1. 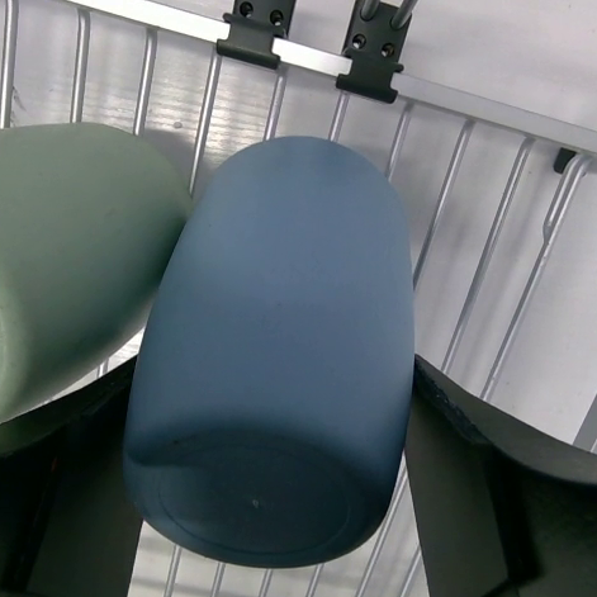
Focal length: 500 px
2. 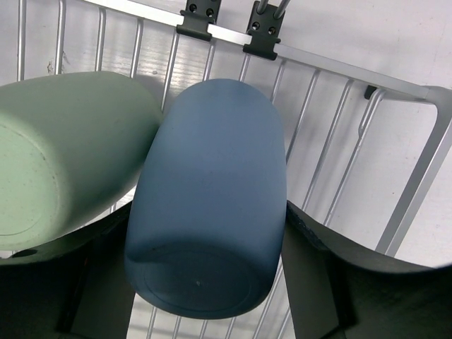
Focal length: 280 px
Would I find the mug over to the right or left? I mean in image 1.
left
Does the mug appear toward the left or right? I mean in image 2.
left
